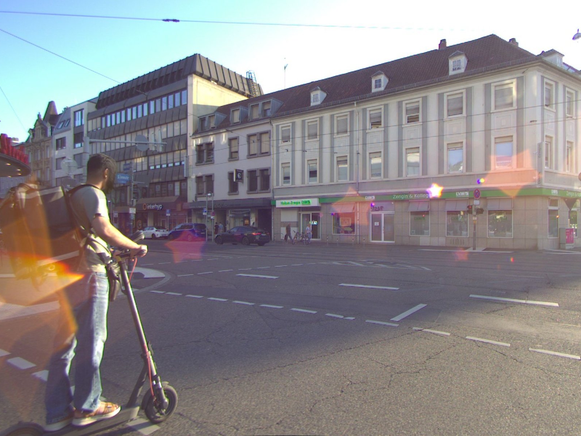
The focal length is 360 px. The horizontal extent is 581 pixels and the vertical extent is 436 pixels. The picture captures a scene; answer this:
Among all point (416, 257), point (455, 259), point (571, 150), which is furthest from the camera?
point (571, 150)

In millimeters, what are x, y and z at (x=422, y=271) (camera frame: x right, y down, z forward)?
(3818, 1503, 10357)

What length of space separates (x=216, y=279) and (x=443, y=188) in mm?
20454

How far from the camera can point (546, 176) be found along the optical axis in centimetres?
2334

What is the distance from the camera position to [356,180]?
29.1 meters

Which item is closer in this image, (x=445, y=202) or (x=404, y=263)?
(x=404, y=263)

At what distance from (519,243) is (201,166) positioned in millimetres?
30489

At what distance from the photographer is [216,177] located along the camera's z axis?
1506 inches

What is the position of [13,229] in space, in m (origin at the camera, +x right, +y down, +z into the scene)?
(-1.65, 0.07, 2.12)

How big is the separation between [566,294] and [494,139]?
19434mm

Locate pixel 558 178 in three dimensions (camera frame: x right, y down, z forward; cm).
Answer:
(1807, -256, 2419)

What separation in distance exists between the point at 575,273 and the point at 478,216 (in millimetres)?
14896

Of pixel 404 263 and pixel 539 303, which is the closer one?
pixel 539 303

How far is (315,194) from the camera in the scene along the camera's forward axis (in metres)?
30.5

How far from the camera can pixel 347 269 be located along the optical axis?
11132mm

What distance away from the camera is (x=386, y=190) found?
2760 cm

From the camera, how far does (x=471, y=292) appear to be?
746 cm

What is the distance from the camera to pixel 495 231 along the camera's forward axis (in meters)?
23.6

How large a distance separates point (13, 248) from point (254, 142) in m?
34.4

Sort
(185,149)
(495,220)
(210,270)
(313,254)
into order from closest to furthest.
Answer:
(210,270) → (313,254) → (495,220) → (185,149)

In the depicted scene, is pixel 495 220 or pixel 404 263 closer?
pixel 404 263

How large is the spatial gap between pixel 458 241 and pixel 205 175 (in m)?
26.3

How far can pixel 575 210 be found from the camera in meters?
25.4
